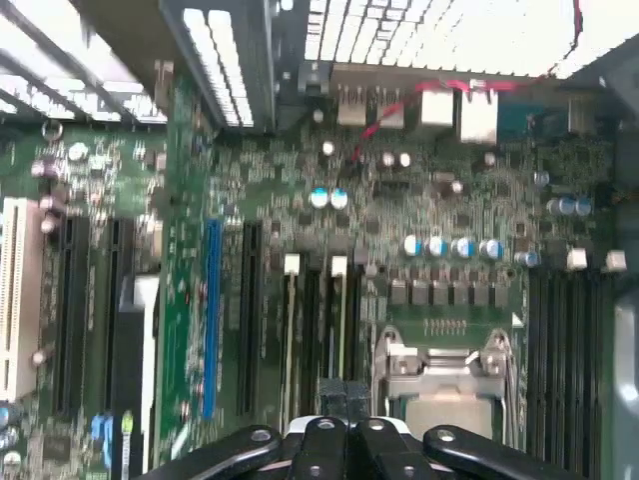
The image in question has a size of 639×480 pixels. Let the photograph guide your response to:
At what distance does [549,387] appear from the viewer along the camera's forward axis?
199mm

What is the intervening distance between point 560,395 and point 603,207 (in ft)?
0.328

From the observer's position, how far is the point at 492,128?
171mm

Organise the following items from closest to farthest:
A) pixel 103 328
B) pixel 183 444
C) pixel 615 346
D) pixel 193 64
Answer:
pixel 193 64, pixel 183 444, pixel 103 328, pixel 615 346

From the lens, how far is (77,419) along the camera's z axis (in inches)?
7.17

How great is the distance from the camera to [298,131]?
19.4 cm

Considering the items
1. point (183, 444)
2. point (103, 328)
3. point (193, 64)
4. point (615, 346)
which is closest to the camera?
point (193, 64)

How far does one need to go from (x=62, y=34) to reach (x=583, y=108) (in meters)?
0.207

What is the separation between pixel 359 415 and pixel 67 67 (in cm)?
15.0

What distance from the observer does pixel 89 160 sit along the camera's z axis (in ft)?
0.610

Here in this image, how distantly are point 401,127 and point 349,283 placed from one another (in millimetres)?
77

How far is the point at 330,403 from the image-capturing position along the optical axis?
141 mm

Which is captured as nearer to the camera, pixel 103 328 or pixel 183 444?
pixel 183 444

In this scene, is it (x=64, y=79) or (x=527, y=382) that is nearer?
(x=64, y=79)

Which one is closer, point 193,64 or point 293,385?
point 193,64

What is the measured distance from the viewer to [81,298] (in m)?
0.181

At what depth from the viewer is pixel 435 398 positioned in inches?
7.44

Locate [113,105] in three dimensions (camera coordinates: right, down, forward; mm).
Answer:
(-85, -58, 163)

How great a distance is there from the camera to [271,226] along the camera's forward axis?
0.629ft

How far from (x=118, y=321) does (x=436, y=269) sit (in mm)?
143

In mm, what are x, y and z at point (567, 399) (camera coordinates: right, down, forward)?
(127, 78, 199)

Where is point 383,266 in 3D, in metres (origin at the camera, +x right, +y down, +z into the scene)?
(0.032, 0.010, 0.195)

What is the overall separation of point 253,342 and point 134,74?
0.119m
